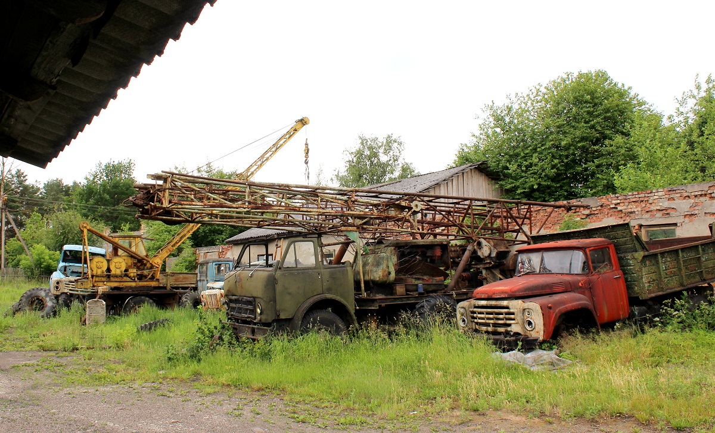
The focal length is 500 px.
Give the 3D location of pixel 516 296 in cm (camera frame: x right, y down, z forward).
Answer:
(251, 127, 786)

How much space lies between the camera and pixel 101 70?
2547 mm

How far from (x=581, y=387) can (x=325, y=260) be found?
5.08 m

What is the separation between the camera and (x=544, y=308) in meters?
7.48

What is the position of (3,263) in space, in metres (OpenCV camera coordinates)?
(-22.87, 3.04, 32.12)

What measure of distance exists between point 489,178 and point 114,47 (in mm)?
23565

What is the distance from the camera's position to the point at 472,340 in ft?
25.4

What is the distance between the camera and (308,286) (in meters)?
9.00

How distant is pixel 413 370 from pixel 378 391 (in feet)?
3.27

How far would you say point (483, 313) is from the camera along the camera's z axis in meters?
8.24

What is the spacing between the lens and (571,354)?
24.1 ft

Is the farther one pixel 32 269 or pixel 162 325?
pixel 32 269

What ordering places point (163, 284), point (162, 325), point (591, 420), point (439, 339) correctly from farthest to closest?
point (163, 284), point (162, 325), point (439, 339), point (591, 420)

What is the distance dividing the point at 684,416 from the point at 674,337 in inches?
138

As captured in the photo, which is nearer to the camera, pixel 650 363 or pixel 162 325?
pixel 650 363

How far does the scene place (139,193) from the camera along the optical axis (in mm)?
7984

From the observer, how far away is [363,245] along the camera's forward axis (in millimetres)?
12438

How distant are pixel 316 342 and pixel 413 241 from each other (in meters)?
4.06

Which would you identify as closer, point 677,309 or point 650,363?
point 650,363

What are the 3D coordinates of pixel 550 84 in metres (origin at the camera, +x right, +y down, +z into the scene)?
(10.15, -6.94, 26.12)

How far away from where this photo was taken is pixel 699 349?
7.39 meters

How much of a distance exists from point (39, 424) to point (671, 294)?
1064cm

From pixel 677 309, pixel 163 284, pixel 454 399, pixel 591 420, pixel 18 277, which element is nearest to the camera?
pixel 591 420
